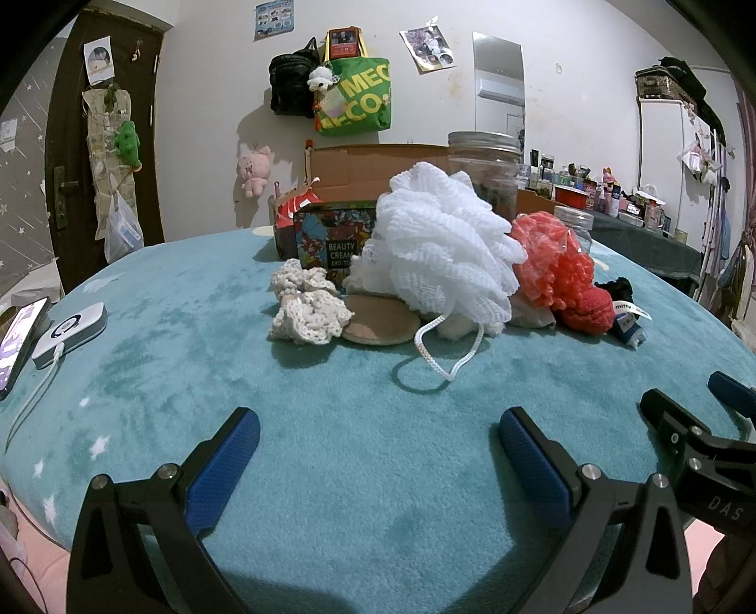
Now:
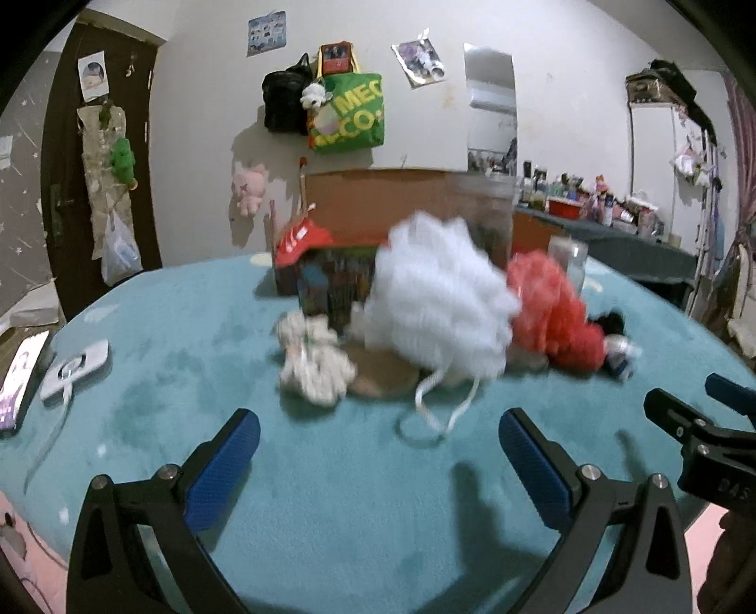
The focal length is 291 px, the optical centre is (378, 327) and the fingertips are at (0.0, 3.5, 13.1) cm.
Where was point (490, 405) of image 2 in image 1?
[495, 358]
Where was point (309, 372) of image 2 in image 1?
[302, 313]
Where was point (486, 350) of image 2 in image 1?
[490, 293]
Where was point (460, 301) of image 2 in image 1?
[462, 240]
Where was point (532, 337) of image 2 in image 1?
[538, 290]
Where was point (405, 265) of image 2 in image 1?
[405, 206]
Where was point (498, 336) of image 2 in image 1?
[503, 280]
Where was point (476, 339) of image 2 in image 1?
[480, 281]
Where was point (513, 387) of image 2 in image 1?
[519, 341]
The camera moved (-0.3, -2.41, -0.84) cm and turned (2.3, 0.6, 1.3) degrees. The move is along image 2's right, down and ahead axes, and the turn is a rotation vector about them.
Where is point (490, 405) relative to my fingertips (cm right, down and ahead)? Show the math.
In image 1: (495, 358)
Lens distortion: too large to triangulate
Depth by eye ≈ 15.5 cm
Right of the camera ≈ 6.5 cm
Down from the camera ≈ 4.5 cm
Offset = (right, down, depth) − fingertips = (6.5, 4.5, 15.5) − (0.0, 3.5, 13.1) = (6.5, 1.0, 2.4) cm
Would the fingertips close on that exact spot? no
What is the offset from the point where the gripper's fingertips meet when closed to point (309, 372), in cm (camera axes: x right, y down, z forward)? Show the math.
In image 1: (302, 313)
Lens distortion: small
With the camera's turn undone = (302, 313) rotated by (-2.3, -0.6, -1.3) degrees = (299, 326)
Disparity in y = 326 − 372 = -46 px
Pixels from centre = 326 − 327 = -1 px
Depth = (focal length × move down − pixels from centre × move ahead) ÷ disparity = (291 × (-2.41) − (-1) × (-0.84)) ÷ (-46) = (-701.31 − 0.84) ÷ (-46) = -702.15 ÷ (-46) = 15.3 cm
Right of the camera ≈ -3.8 cm
Down from the camera ≈ 2.4 cm
Offset = (right, down, depth) − fingertips = (-3.8, 2.4, 15.3) − (0.0, 3.5, 13.1) = (-3.8, -1.1, 2.2) cm
Would the fingertips close on that exact spot? no
